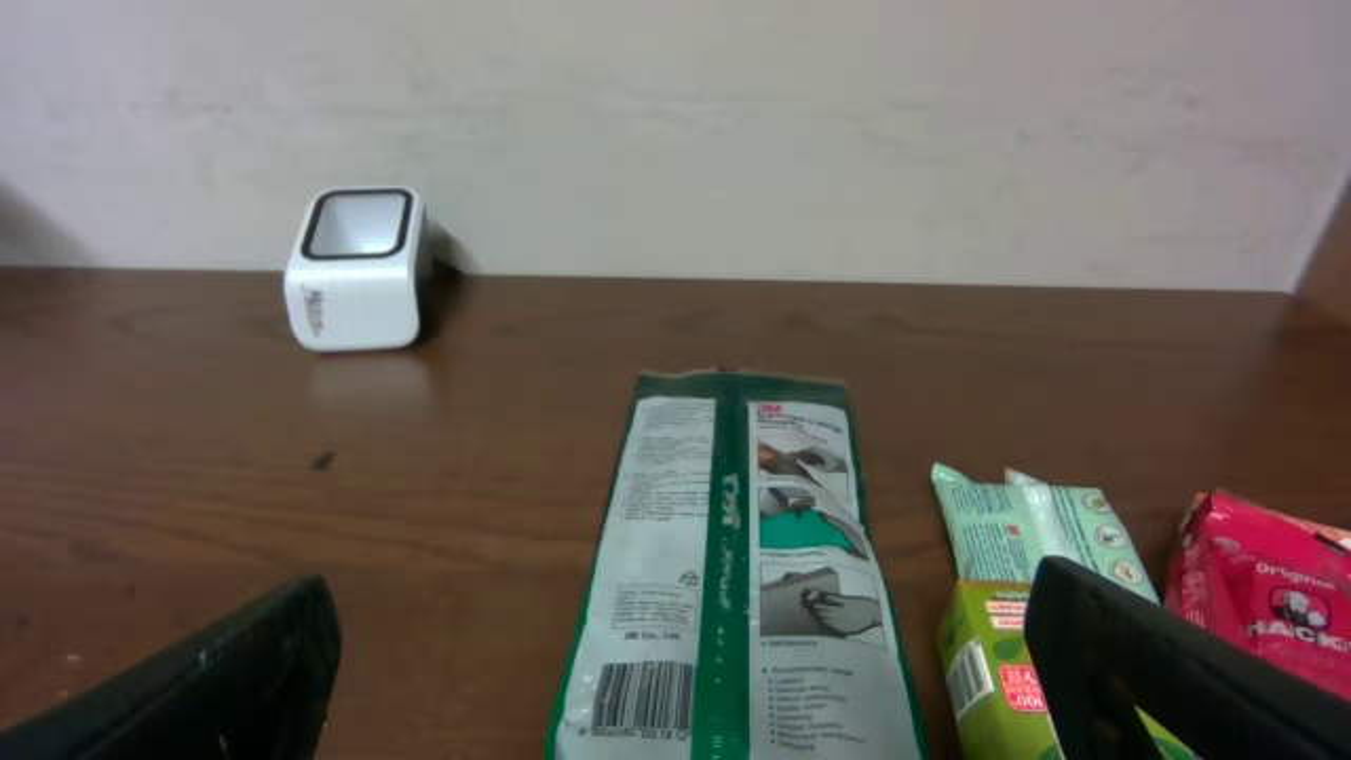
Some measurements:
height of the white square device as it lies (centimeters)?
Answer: 8.5
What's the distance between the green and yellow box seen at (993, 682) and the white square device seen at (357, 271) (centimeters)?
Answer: 44.2
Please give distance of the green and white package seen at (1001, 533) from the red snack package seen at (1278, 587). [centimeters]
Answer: 10.1
